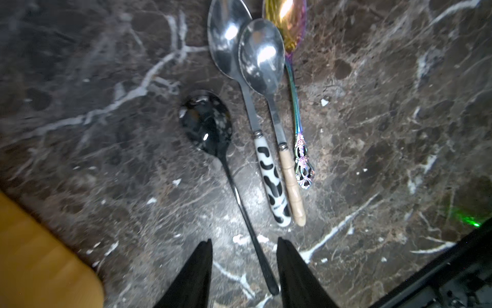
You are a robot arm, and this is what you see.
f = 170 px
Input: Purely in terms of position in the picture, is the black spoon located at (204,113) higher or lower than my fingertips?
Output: higher
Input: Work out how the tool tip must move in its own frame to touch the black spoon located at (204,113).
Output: 0.029m to the left; 0.051m up; 0.067m forward
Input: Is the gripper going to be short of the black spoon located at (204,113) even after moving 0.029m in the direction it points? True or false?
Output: true
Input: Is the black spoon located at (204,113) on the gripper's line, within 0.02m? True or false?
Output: false
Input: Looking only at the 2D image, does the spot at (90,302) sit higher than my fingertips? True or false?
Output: false
